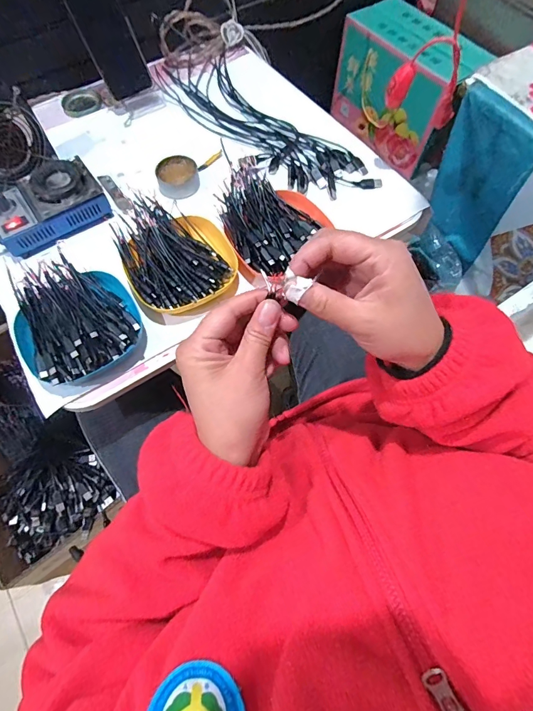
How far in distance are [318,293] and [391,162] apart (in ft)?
3.009

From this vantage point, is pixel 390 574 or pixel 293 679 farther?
pixel 390 574

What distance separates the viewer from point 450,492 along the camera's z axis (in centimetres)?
27.5

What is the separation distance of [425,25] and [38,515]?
1.277 m

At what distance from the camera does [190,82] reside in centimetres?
69.0

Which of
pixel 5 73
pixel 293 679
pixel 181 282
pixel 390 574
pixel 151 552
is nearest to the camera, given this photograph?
pixel 293 679

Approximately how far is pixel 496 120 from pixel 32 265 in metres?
0.760

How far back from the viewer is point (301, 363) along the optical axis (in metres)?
0.573

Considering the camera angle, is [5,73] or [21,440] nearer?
[5,73]

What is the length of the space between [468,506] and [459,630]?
0.088m

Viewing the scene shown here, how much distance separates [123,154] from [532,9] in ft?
2.794

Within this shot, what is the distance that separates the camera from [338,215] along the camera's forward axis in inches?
22.11

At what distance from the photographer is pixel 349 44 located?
0.889m

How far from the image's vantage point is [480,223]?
784 mm

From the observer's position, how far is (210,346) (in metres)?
0.261

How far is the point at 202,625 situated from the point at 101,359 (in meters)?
0.294

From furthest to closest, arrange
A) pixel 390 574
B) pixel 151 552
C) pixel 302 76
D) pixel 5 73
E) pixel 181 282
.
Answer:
pixel 302 76 → pixel 5 73 → pixel 181 282 → pixel 151 552 → pixel 390 574

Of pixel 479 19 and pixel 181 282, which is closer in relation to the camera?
pixel 181 282

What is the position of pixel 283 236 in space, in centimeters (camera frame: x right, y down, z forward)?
(2.3, -16.0, 50.5)

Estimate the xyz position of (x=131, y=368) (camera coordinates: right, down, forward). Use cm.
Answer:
(-16.3, 1.5, 45.5)

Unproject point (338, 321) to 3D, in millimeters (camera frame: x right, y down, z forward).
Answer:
(49, -23, 257)

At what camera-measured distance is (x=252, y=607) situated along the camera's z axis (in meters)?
0.231

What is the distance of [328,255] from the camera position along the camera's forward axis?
0.255 m
